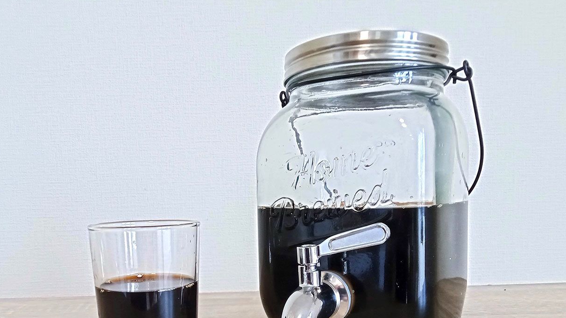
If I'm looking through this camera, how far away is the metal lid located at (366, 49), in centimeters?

48.2 cm

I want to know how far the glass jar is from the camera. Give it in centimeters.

49.6 cm

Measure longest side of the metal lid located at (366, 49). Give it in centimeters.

12.0 cm

